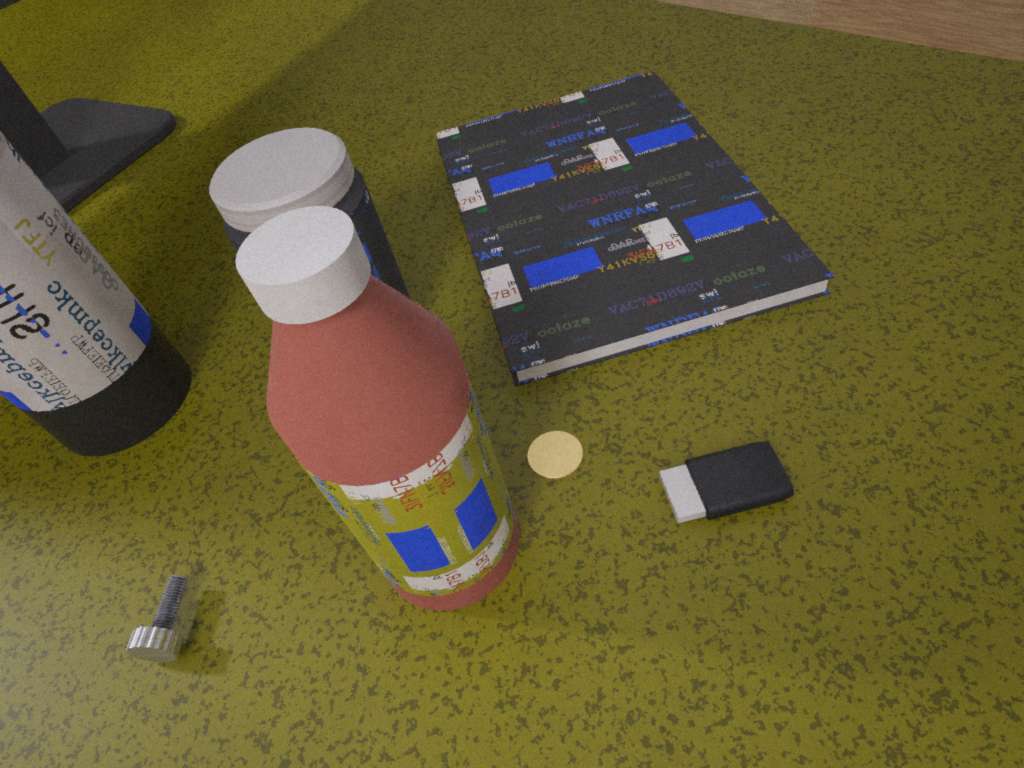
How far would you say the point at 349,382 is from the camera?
17.6 cm

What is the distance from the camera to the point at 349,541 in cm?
29.7

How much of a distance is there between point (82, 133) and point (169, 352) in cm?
36.3

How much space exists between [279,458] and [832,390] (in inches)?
10.37

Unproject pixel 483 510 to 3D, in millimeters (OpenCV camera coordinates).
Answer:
(-10, 44, 236)

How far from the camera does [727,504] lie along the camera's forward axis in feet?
0.880

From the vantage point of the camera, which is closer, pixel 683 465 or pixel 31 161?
pixel 683 465

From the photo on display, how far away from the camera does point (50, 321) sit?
0.297 metres

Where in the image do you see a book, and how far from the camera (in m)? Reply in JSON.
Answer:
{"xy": [616, 228], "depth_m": 0.383}

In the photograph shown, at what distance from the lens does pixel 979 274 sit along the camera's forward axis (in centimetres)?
33.2

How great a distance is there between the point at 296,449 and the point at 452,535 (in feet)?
0.213

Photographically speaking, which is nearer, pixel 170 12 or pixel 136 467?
pixel 136 467

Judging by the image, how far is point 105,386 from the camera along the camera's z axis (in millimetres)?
328

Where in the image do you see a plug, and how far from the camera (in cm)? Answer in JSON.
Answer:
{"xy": [726, 482], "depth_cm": 27.4}

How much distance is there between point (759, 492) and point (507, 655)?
0.117 metres

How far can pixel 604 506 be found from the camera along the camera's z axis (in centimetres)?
28.6

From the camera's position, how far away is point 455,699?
0.247 m

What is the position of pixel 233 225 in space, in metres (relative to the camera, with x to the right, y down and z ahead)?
(-0.120, -0.068, 0.290)

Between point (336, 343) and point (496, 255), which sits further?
point (496, 255)
